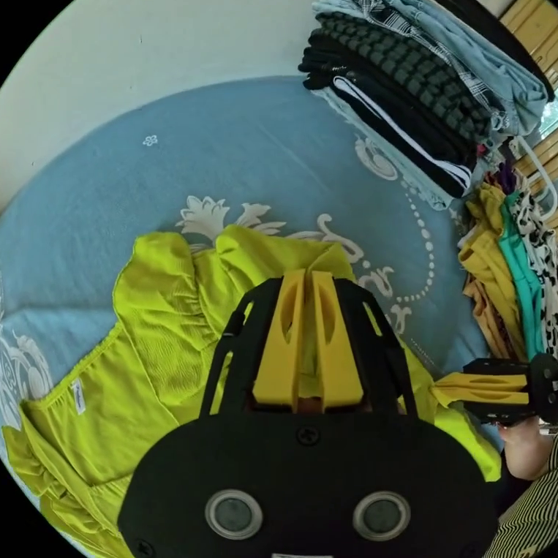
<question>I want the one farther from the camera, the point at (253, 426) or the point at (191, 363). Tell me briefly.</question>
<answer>the point at (191, 363)</answer>
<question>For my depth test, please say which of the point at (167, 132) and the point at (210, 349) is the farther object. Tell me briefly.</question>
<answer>the point at (167, 132)</answer>
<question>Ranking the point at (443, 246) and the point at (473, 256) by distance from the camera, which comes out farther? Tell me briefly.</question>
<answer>Farther: the point at (443, 246)</answer>
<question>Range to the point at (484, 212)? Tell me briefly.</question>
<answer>It's roughly 25.1 centimeters from the lens.</answer>
